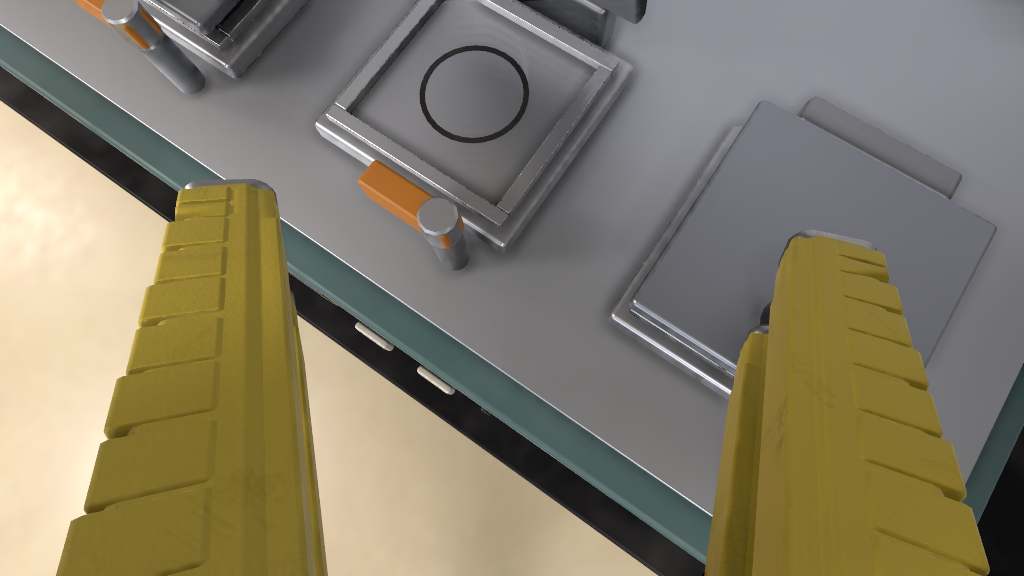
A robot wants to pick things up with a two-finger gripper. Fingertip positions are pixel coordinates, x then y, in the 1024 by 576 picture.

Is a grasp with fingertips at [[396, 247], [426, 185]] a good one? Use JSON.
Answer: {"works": true}

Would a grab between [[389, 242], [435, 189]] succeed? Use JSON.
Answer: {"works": true}

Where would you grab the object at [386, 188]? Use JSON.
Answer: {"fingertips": [[395, 251], [446, 191]]}

